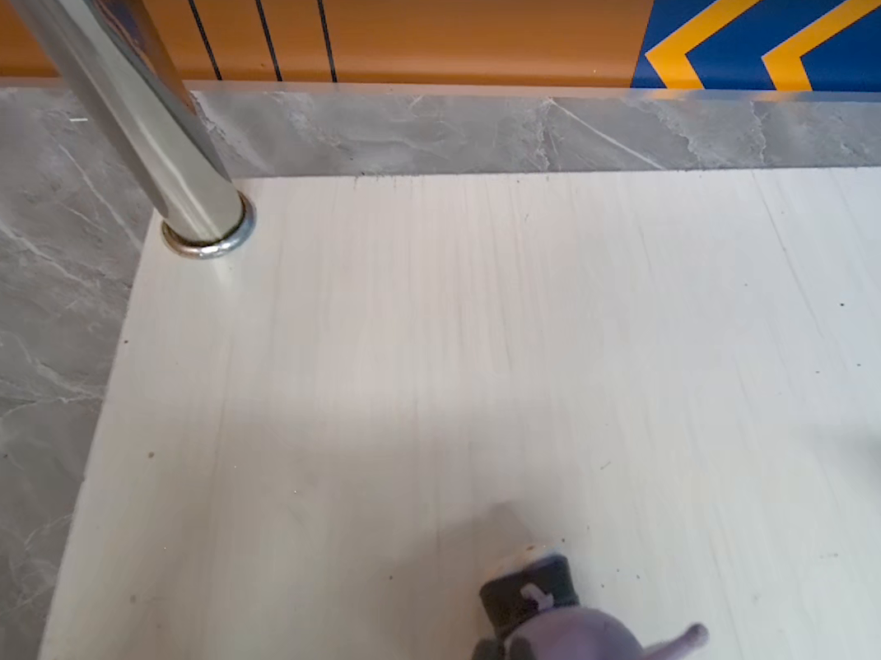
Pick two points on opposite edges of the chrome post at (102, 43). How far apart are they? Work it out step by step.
True size ≈ 2.6 cm
Opposite edges: (60, 72), (148, 14)
Size in pixels = sqrt((148 - 60)^2 + (72 - 14)^2) = 105 px
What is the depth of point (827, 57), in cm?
38.6
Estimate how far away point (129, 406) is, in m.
0.164
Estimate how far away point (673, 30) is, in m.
0.361
